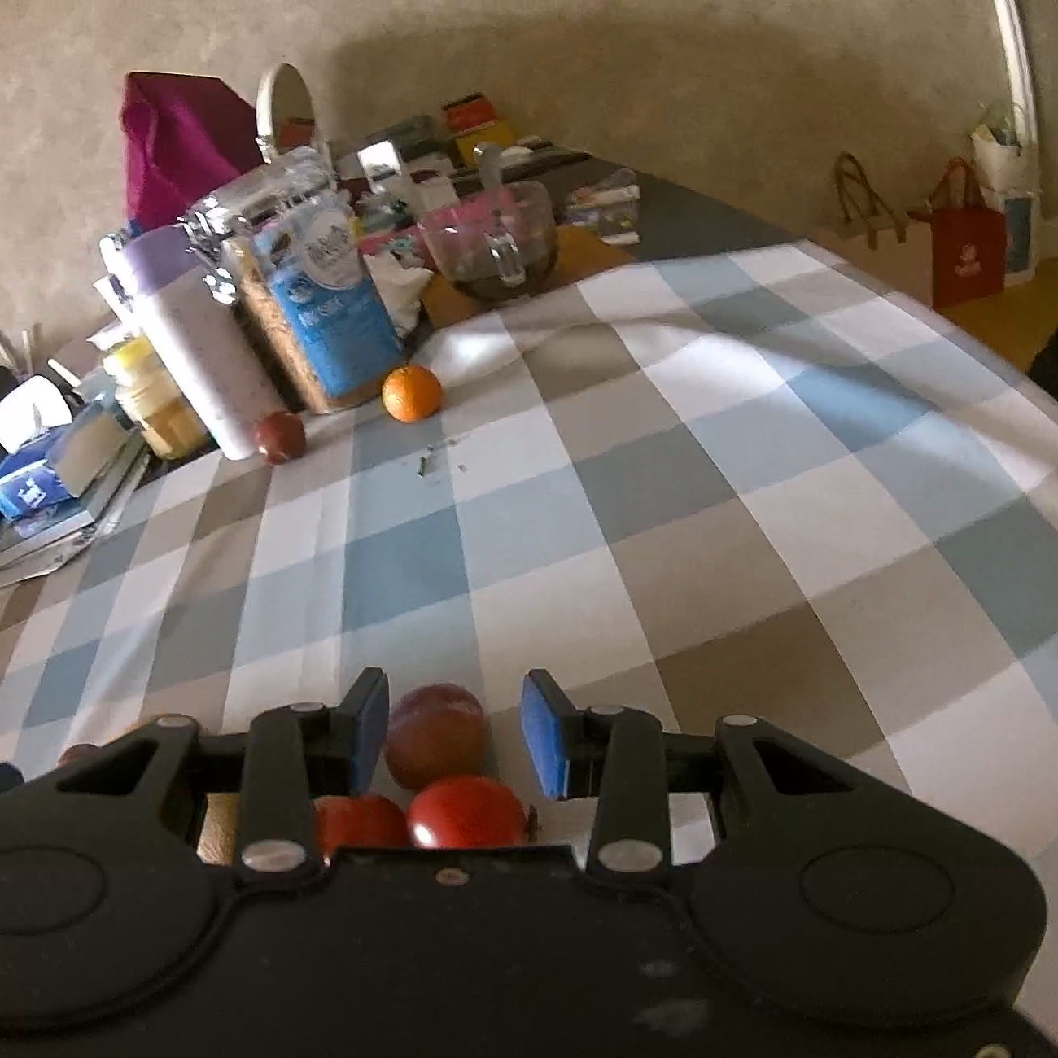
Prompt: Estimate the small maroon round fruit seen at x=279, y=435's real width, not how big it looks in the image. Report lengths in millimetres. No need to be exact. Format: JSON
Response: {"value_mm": 36}

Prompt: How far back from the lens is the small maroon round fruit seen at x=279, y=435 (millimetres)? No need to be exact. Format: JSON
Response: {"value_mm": 400}

